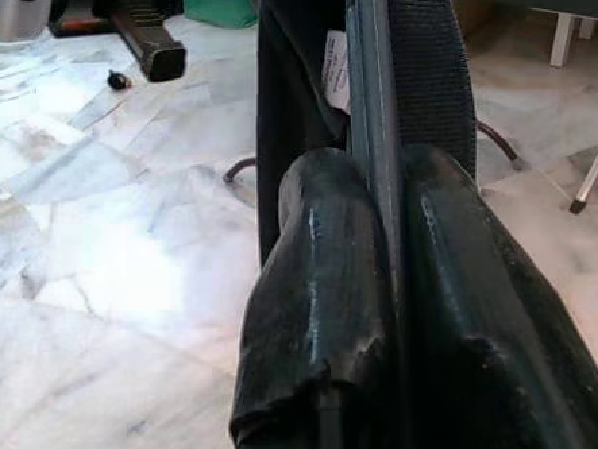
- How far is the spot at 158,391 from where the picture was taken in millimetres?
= 1006
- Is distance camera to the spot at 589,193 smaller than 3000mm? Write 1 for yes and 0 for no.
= 1
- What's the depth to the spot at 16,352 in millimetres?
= 1114
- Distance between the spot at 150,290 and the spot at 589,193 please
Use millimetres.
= 985
